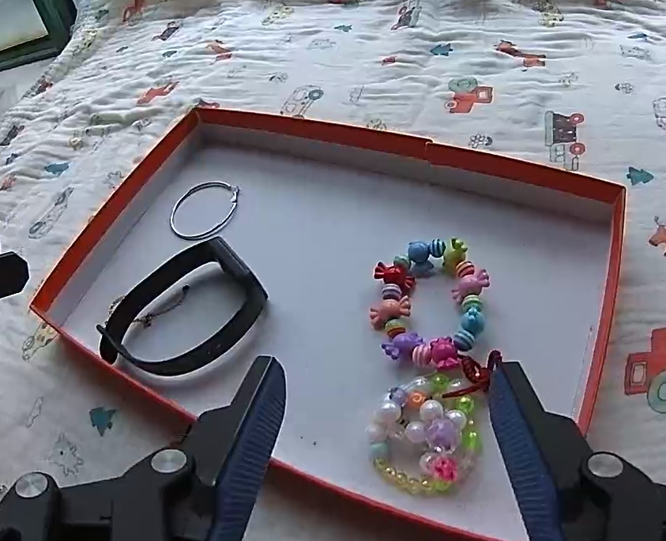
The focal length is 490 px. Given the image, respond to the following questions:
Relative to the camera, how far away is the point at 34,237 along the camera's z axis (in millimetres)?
348

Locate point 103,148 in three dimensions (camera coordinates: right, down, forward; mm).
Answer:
(-210, -106, 396)

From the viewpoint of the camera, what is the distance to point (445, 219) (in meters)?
0.273

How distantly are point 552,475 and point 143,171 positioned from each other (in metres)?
0.319

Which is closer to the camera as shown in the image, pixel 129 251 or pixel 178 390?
pixel 178 390

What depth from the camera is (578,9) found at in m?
0.375

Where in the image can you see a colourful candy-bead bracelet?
(430, 304)

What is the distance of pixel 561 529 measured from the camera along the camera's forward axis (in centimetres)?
6.4

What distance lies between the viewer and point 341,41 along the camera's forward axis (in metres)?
0.409

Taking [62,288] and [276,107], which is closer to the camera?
[62,288]

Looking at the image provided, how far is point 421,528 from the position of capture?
0.593 ft

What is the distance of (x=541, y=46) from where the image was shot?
35.1 cm

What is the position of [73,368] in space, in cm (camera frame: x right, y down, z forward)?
(-16.1, 6.2, 26.5)

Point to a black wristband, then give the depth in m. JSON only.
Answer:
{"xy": [183, 316], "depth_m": 0.270}

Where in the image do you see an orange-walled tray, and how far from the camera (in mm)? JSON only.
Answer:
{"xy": [399, 144], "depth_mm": 285}

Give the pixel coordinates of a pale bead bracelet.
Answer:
(427, 438)

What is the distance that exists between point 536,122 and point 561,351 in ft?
0.568

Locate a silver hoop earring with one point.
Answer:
[203,209]

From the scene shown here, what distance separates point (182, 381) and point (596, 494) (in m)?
0.218

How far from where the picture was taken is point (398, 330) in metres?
0.229

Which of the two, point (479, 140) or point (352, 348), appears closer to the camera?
point (352, 348)
